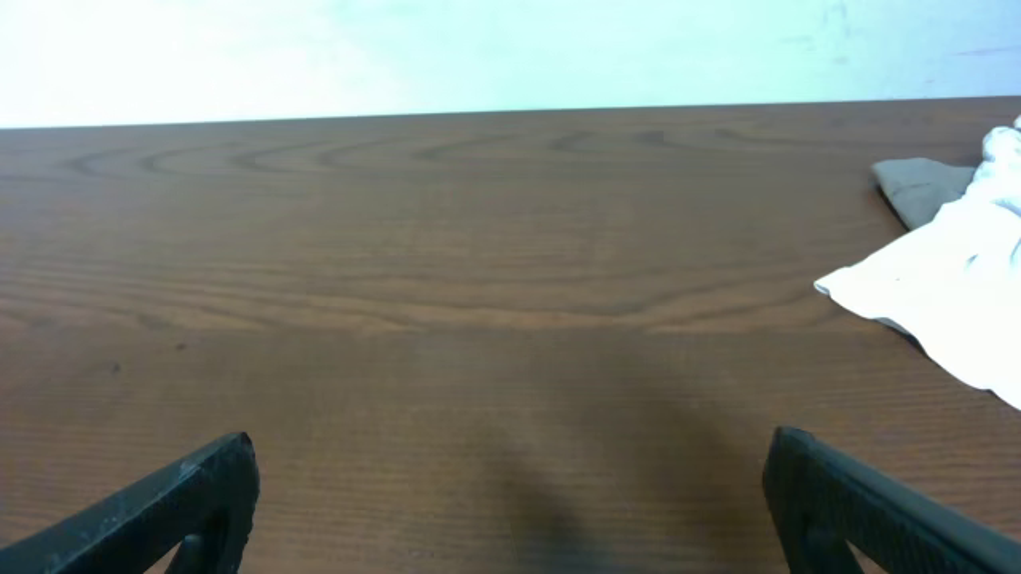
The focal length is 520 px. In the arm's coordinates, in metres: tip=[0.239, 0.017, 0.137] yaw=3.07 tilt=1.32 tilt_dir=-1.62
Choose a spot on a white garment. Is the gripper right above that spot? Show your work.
White garment: pixel (934, 286)
Where the gripper would land: below the picture
Offset right in the picture ≈ 0.249 m
Offset up in the picture ≈ 0.192 m
Picture right, in the arm's axes = (cos(yaw), sin(yaw)) = (cos(3.07), sin(3.07)) = (-0.997, 0.072)
Picture up, in the arm's axes = (-sin(yaw), cos(yaw)) = (-0.072, -0.997)
Move = offset right × picture right + offset up × picture up = 0.249 × (-0.997, 0.072) + 0.192 × (-0.072, -0.997) = (-0.262, -0.173) m
New position = tip + move = (0.239, 0.017) + (-0.262, -0.173) = (-0.023, -0.156) m
Distance to move = √((-0.262)² + (-0.173)²) = 0.314 m
Lined up (within 0.02 m)? 0.314 ≥ 0.02, so no
